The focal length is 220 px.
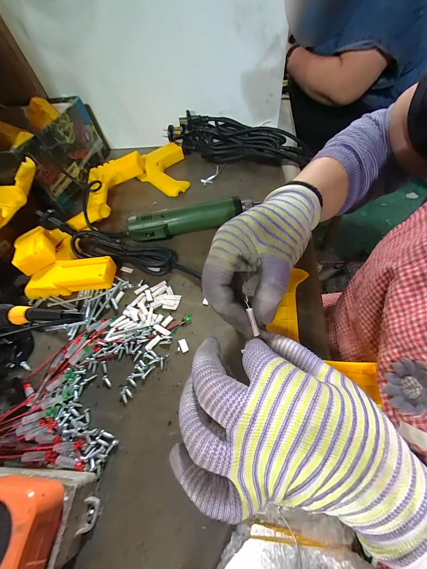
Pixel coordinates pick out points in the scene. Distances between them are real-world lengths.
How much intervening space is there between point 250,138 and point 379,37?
485 millimetres

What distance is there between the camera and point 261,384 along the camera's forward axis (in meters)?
0.13

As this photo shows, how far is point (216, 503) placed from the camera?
4.66 inches

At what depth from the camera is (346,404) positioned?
0.12m

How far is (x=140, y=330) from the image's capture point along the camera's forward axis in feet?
0.92

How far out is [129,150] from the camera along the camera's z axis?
0.57 m

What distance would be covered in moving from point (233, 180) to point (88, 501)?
50.7 cm

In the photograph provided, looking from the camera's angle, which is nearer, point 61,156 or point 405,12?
point 61,156

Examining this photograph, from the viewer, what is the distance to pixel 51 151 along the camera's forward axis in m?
0.39

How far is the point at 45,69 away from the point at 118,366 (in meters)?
0.59

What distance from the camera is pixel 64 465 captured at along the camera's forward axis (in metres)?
0.20

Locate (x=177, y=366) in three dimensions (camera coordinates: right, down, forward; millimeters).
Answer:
(-42, 94, 254)

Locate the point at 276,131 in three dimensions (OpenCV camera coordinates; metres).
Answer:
(0.132, -0.321, 0.464)

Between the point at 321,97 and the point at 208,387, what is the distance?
0.90 metres

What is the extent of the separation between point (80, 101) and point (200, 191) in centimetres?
30.2

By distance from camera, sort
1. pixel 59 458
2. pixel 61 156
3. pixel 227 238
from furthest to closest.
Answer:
pixel 61 156 → pixel 59 458 → pixel 227 238

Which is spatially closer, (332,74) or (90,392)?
(90,392)

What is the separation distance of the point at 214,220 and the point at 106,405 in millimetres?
292

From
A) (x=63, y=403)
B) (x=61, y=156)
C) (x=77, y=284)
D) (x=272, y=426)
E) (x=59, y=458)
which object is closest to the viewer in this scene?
(x=272, y=426)

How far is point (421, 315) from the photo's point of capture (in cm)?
15.0

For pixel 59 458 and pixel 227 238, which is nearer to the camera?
pixel 227 238

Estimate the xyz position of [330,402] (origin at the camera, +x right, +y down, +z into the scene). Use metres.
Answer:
(0.062, 0.063, 0.118)

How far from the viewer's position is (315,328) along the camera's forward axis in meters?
0.26
